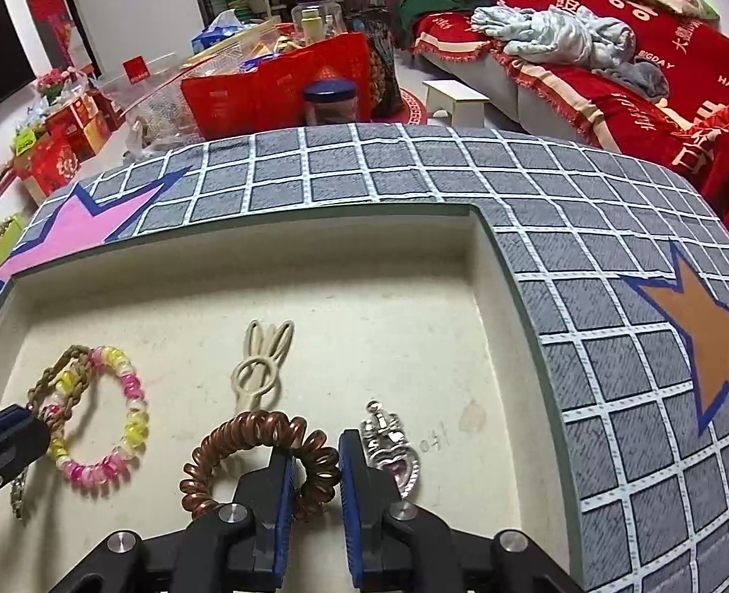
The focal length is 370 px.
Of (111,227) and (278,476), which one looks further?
(111,227)

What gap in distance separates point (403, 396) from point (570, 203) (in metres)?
0.201

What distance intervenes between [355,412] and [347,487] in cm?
5.1

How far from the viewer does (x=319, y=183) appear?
0.249 metres

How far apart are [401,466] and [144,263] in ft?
0.524

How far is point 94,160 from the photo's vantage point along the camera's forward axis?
171.6 centimetres

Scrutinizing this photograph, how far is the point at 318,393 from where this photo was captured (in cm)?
14.0

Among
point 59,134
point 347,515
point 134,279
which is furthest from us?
point 59,134

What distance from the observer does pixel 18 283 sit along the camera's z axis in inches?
6.30

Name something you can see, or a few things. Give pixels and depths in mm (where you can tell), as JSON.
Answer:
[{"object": "heart pendant", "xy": [392, 451], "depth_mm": 122}, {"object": "coil hair tie", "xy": [258, 457]}]

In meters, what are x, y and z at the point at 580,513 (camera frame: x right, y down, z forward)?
(0.067, 0.059, 0.080)

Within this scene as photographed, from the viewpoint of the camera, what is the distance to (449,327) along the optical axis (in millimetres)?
162

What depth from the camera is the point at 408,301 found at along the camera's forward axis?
6.75 inches

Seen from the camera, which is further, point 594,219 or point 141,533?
point 594,219

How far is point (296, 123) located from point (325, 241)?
1.652ft

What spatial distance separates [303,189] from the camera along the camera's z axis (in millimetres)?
245

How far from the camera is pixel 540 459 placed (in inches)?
4.17

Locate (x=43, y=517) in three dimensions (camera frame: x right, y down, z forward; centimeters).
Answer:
(-14.7, 9.7, 9.5)
